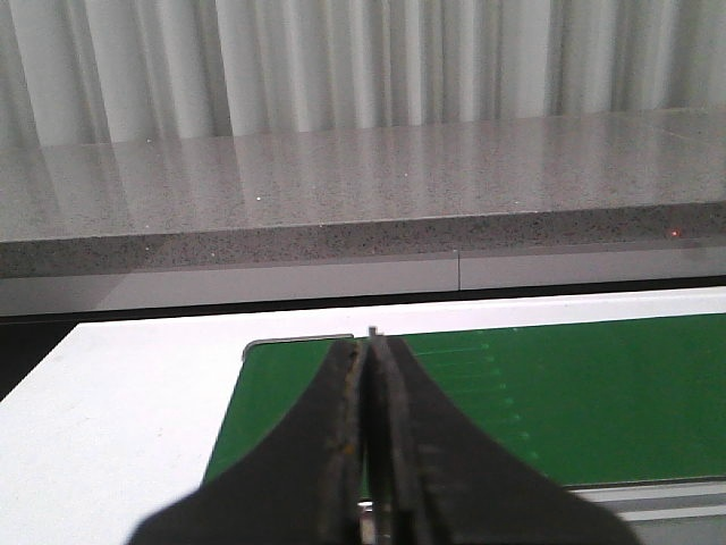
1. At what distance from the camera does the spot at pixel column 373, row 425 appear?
about 4.3 inches
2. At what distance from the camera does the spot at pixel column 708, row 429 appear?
about 11.3 inches
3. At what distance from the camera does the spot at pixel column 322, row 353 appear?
about 15.1 inches
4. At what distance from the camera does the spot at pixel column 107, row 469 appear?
about 15.3 inches
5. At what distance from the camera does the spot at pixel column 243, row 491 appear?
about 2.5 inches
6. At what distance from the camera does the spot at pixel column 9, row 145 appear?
about 45.5 inches
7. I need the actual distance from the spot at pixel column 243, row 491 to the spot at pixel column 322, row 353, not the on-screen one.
about 12.7 inches
